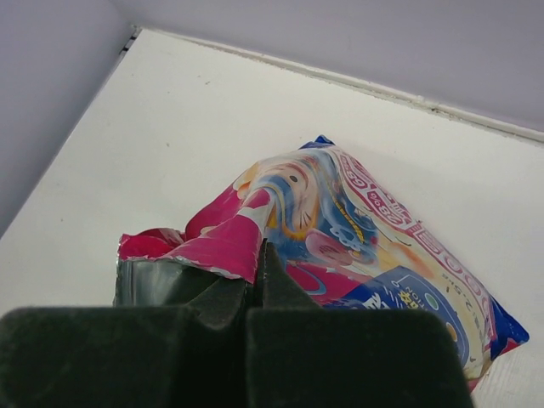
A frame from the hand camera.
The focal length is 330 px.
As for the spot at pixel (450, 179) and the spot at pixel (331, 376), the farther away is the spot at pixel (450, 179).
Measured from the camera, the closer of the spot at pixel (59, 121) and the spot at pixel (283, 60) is the spot at pixel (283, 60).
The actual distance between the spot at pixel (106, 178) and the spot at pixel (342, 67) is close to 45cm.
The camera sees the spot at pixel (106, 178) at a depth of 60cm.
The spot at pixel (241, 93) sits 57cm from the camera.
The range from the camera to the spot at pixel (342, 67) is 51cm.
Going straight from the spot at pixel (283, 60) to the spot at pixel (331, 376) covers 60cm.
